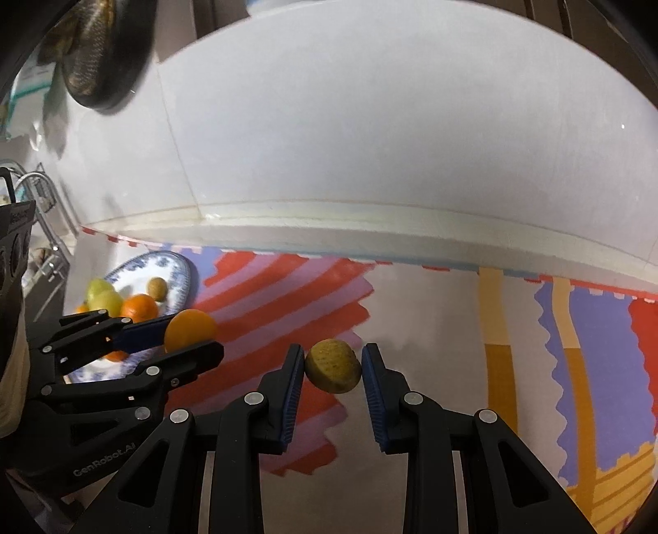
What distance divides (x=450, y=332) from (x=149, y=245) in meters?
0.41

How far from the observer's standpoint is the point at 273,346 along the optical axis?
19.4cm

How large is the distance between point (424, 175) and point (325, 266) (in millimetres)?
124

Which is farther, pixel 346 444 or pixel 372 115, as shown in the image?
pixel 372 115

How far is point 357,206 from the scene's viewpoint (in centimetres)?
22.3

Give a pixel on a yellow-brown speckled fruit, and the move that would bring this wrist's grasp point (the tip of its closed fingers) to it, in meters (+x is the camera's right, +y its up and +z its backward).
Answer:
[333, 365], offset (-0.001, -0.003, 0.013)

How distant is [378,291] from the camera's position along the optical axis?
22.0 centimetres

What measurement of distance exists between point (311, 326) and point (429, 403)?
13.9 cm

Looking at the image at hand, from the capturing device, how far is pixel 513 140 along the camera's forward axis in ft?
0.45

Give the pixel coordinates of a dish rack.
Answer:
[37,213]

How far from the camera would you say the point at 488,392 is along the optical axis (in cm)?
14.4

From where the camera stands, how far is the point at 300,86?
15.4 cm

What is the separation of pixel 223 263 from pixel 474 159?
0.27 m

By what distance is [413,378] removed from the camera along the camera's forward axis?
0.16 metres

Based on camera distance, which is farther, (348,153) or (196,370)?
(348,153)

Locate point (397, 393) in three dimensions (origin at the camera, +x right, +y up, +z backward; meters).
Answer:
(0.023, -0.040, -0.083)

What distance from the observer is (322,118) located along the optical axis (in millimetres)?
171

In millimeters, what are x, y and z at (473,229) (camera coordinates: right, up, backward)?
(126, 47, -198)

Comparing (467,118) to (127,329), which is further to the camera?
(467,118)
